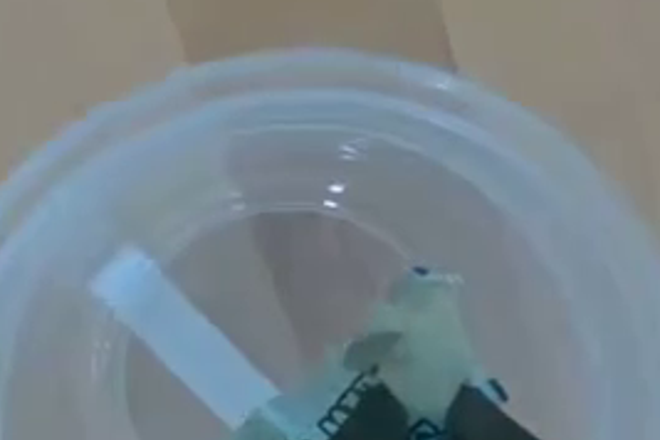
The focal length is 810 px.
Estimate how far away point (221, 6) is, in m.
0.148
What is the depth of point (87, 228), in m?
0.149
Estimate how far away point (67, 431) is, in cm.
15.4
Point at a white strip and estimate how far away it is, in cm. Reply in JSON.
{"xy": [134, 287], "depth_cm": 15.1}
